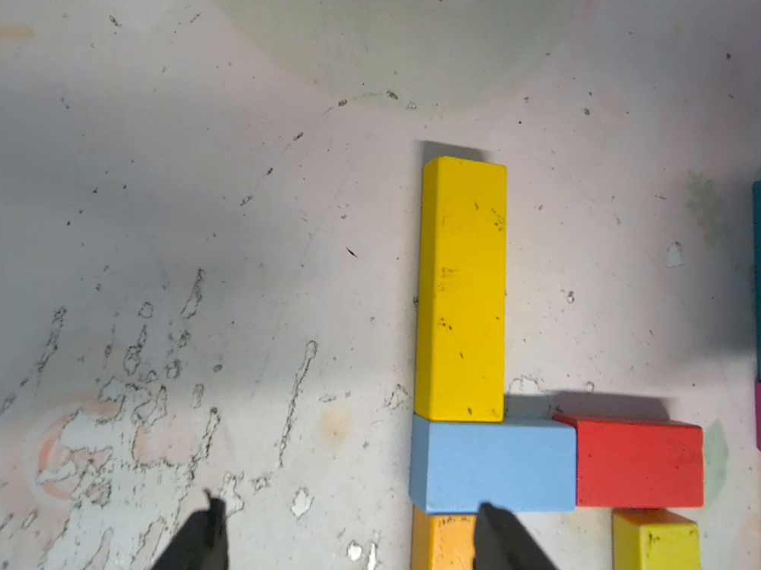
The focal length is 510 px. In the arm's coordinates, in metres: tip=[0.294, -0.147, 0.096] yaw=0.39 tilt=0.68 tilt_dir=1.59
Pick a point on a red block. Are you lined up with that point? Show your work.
Red block: at (635, 460)
Going straight down, the gripper lands at: (281, 412)
Offset right in the picture ≈ 0.134 m
Offset up in the picture ≈ -0.021 m
Picture right, in the arm's axes = (cos(yaw), sin(yaw)) = (cos(0.39), sin(0.39)) = (0.925, 0.380)
Picture up, in the arm's axes = (-sin(yaw), cos(yaw)) = (-0.380, 0.925)
Move = offset right · picture right + offset up · picture up = 0.134 · (0.925, 0.380) + (-0.021) · (-0.380, 0.925) = (0.132, 0.031) m
Goal = tip + move = (0.294, -0.147) + (0.132, 0.031) = (0.426, -0.116) m
Length of the move = √(0.132² + 0.031²) = 0.136 m
Lined up (within 0.02 m)? 0.136 ≥ 0.02, so no
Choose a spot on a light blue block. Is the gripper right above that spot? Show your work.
Light blue block: at (491, 466)
Going straight down, the gripper lands at: (281, 412)
Offset right in the picture ≈ 0.073 m
Offset up in the picture ≈ -0.018 m
Picture right, in the arm's axes = (cos(yaw), sin(yaw)) = (cos(0.39), sin(0.39)) = (0.925, 0.380)
Picture up, in the arm's axes = (-sin(yaw), cos(yaw)) = (-0.380, 0.925)
Move = offset right · picture right + offset up · picture up = 0.073 · (0.925, 0.380) + (-0.018) · (-0.380, 0.925) = (0.074, 0.011) m
Goal = tip + move = (0.294, -0.147) + (0.074, 0.011) = (0.368, -0.136) m
Length of the move = √(0.074² + 0.011²) = 0.075 m
Lined up (within 0.02 m)? 0.075 ≥ 0.02, so no
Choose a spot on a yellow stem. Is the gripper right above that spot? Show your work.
Yellow stem: at (462, 294)
Going straight down, the gripper lands at: (281, 412)
Offset right in the picture ≈ 0.063 m
Offset up in the picture ≈ 0.038 m
Picture right, in the arm's axes = (cos(yaw), sin(yaw)) = (cos(0.39), sin(0.39)) = (0.925, 0.380)
Picture up, in the arm's axes = (-sin(yaw), cos(yaw)) = (-0.380, 0.925)
Move = offset right · picture right + offset up · picture up = 0.063 · (0.925, 0.380) + 0.038 · (-0.380, 0.925) = (0.044, 0.059) m
Goal = tip + move = (0.294, -0.147) + (0.044, 0.059) = (0.338, -0.088) m
Length of the move = √(0.044² + 0.059²) = 0.074 m
Lined up (within 0.02 m)? 0.074 ≥ 0.02, so no
